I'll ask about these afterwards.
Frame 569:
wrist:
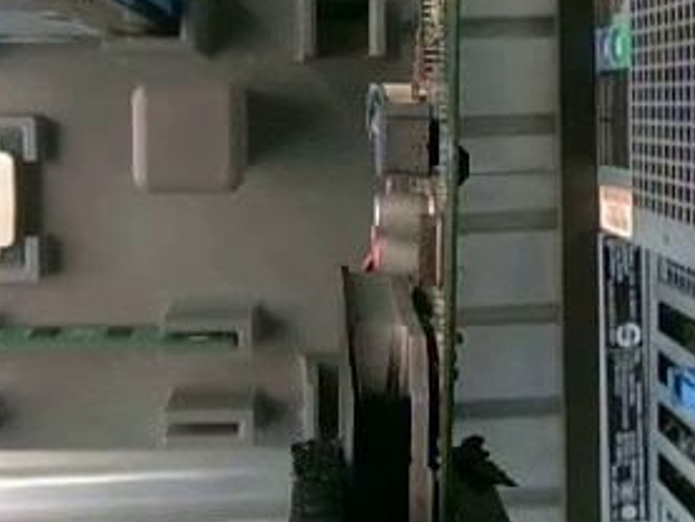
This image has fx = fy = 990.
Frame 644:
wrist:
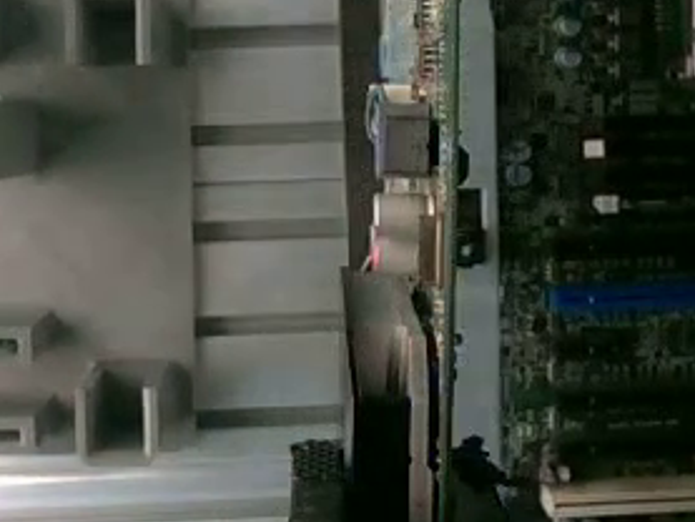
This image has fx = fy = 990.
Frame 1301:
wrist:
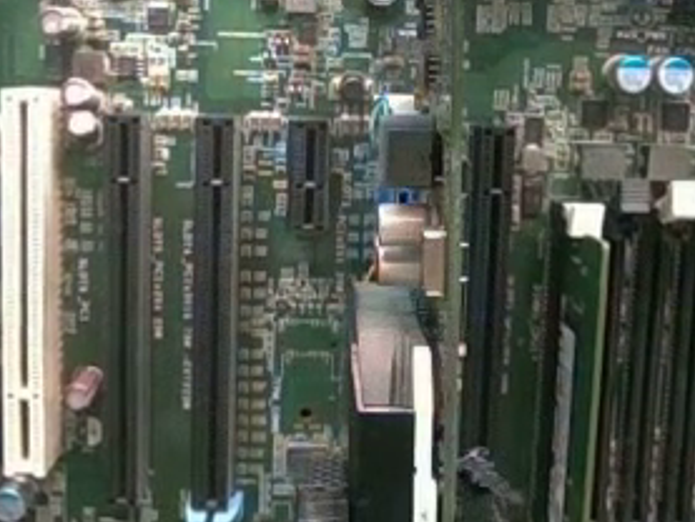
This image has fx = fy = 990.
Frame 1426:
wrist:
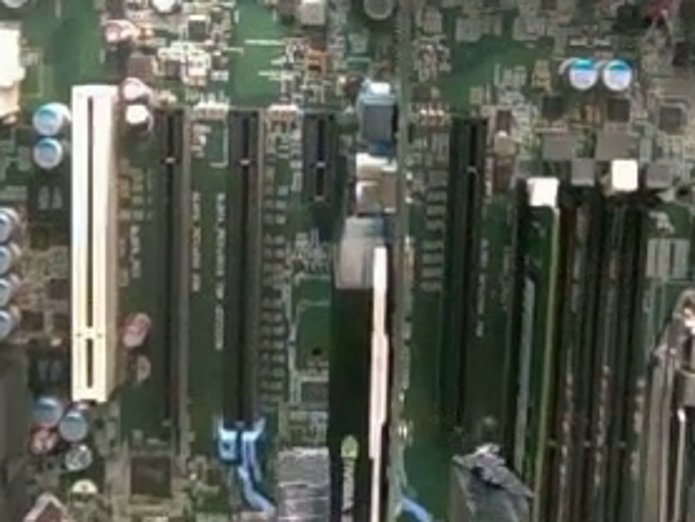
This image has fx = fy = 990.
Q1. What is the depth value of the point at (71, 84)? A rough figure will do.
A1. 11 inches

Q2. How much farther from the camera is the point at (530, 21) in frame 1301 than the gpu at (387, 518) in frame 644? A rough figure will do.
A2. 3 inches

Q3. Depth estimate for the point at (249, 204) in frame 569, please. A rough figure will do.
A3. 16 inches

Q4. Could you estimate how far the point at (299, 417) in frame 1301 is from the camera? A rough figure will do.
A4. 9 inches

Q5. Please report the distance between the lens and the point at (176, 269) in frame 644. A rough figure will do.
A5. 16 inches

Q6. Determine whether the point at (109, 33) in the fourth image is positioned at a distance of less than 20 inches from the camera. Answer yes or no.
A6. yes

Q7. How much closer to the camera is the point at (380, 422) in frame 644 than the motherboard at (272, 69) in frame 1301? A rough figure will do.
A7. 3 inches

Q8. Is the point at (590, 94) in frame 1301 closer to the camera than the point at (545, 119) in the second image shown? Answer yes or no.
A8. yes

